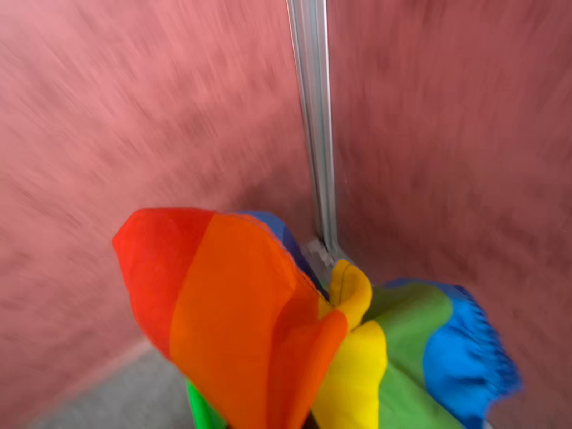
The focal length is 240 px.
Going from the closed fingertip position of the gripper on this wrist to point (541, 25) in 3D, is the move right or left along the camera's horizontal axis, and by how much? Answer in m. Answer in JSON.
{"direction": "right", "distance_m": 0.152}

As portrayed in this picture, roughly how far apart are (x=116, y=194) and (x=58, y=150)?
0.245ft

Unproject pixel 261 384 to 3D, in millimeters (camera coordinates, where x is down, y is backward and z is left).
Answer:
(45, -68, 7)

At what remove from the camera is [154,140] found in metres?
0.283

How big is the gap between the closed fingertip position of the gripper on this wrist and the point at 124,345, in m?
0.560

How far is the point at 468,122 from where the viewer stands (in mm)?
205

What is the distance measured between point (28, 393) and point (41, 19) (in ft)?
2.004

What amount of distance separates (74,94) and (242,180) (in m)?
0.229

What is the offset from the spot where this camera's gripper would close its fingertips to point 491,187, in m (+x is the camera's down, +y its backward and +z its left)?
(-0.070, -0.121, -0.181)

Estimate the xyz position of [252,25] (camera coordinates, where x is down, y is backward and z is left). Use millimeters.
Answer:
(-203, -270, 39)

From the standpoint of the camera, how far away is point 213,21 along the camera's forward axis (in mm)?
246

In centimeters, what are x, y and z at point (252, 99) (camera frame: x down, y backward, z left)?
(-14.7, -32.3, 4.7)

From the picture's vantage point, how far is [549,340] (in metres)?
0.242

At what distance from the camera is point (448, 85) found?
205mm

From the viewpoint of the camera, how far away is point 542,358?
260 millimetres

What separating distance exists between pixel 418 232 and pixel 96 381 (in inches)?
26.56

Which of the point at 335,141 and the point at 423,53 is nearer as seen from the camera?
the point at 423,53

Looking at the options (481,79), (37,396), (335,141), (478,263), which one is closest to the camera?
(481,79)

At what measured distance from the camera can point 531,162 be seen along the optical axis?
183 millimetres

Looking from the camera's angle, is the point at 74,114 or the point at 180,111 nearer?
the point at 74,114

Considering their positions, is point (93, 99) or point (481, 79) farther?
point (93, 99)

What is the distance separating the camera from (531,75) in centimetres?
16.0

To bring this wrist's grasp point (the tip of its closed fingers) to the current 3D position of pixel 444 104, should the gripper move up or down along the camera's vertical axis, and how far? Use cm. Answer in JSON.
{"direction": "up", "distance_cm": 13.7}

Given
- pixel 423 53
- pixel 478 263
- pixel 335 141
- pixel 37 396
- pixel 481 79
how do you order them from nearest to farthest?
1. pixel 481 79
2. pixel 423 53
3. pixel 478 263
4. pixel 335 141
5. pixel 37 396

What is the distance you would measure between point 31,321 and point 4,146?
0.904 feet

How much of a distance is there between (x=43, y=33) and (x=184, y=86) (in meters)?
0.120

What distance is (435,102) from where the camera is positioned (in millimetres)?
221
